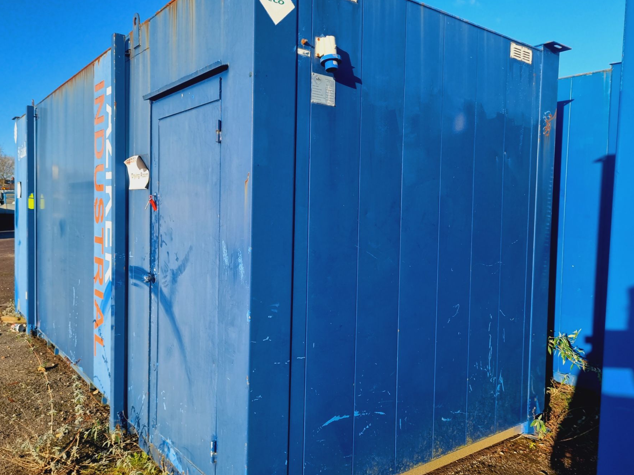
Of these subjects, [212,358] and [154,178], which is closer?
[212,358]

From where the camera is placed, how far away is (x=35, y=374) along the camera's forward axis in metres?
4.72

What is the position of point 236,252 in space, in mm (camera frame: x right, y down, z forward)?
(-400, 72, 2315)

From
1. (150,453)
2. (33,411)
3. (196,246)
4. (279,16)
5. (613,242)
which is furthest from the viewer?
(33,411)

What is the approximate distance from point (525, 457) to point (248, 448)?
2164 millimetres

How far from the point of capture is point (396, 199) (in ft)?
9.07

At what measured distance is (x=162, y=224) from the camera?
302 cm

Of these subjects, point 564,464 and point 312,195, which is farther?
point 564,464

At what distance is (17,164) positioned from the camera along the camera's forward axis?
6475 mm

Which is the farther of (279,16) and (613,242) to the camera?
(279,16)

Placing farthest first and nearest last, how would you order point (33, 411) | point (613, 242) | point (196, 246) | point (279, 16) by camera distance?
point (33, 411) > point (196, 246) > point (279, 16) > point (613, 242)

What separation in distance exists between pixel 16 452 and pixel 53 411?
2.10ft

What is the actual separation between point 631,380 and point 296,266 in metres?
1.45

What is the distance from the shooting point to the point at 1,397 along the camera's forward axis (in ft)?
13.5

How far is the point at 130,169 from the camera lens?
129 inches

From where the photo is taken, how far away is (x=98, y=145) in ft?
12.8

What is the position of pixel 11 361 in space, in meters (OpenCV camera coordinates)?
(-3.32, 1.35, 5.05)

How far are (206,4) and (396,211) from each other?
1557 millimetres

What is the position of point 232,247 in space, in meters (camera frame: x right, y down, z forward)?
(-0.42, 0.05, 2.34)

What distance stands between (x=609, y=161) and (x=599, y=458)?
339 centimetres

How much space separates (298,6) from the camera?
91.1 inches

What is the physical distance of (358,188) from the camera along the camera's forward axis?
2602 millimetres

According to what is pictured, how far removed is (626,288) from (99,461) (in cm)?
317
